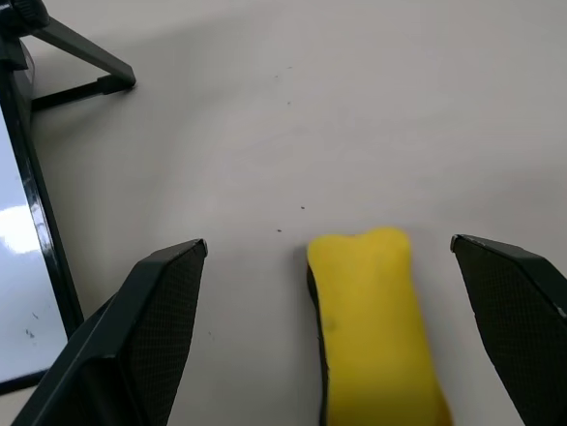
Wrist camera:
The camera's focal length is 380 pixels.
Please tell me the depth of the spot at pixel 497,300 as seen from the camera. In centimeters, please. 8.1 cm
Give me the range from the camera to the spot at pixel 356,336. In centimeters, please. 11.4 cm
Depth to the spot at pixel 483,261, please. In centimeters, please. 8.8 cm
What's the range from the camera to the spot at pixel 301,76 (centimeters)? 17.5 cm
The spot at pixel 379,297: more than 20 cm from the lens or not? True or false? false
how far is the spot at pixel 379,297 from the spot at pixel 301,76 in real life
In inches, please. 4.2 in
